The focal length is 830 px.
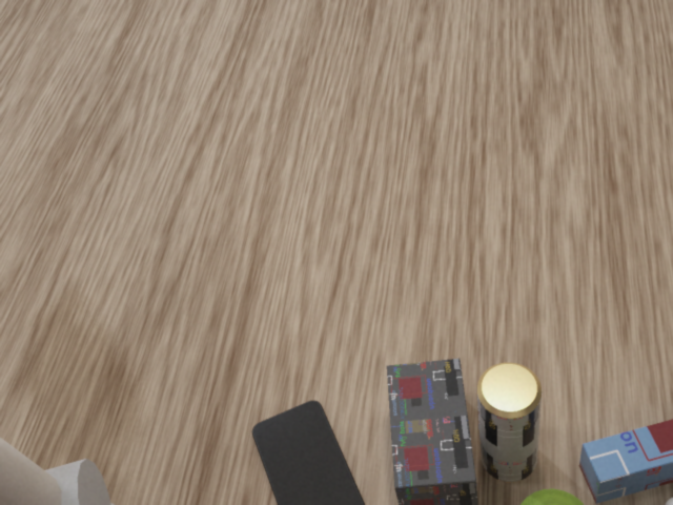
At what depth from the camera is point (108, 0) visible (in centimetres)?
142.8

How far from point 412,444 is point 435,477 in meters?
0.037

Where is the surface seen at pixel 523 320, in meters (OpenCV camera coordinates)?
(0.200, 0.073, 0.889)

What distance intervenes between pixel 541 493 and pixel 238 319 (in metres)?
0.396

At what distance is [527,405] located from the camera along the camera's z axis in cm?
67.9

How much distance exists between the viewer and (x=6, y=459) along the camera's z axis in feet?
1.917

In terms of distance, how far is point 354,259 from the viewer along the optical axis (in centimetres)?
97.9

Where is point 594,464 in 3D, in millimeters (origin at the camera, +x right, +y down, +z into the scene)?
(226, 186, 728)

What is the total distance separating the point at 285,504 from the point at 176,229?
1.338ft

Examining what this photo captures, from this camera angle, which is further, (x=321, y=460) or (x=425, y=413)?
(x=321, y=460)

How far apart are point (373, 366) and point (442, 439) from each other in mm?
162

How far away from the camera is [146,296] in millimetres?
994

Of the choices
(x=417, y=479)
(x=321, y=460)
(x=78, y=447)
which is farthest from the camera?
(x=78, y=447)

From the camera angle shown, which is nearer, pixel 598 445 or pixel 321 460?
pixel 598 445

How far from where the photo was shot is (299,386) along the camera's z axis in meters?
0.881

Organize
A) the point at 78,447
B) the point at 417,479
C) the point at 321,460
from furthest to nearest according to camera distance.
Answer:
1. the point at 78,447
2. the point at 321,460
3. the point at 417,479

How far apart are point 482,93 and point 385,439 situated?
0.525 meters

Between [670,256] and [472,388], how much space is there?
27.2 cm

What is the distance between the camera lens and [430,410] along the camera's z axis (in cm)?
75.6

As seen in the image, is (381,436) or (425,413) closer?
(425,413)

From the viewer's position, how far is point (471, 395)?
84.3 cm

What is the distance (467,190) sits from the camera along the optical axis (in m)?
1.020

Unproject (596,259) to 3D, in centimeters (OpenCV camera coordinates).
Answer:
(29.0, 0.8, 92.5)
